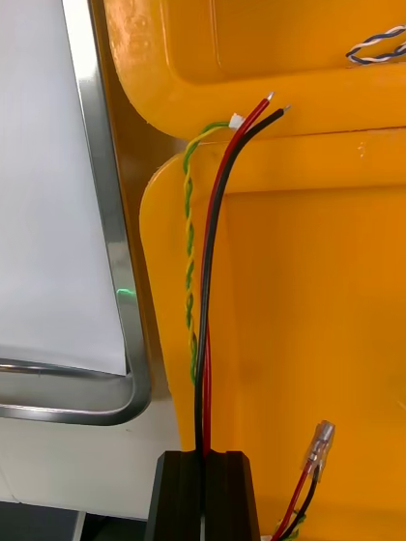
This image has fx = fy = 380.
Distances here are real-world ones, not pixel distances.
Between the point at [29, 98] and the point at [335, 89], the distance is 138 mm.
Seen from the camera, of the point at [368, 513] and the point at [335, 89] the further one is the point at [368, 513].
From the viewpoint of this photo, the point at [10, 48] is 169 mm away.
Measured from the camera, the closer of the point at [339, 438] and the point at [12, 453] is the point at [339, 438].
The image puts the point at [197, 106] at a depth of 109 mm.
